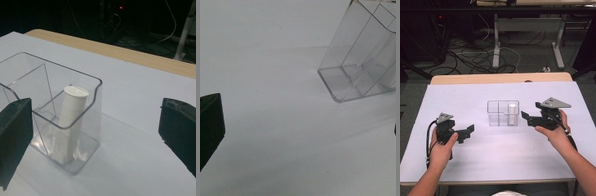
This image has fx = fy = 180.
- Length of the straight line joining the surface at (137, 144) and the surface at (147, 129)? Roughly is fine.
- 0.03 m
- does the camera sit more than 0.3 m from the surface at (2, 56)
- yep
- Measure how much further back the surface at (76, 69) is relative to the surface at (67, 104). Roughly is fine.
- 0.19 m
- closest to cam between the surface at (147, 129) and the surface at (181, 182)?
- the surface at (181, 182)
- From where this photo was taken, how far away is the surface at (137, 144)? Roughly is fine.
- 0.24 m
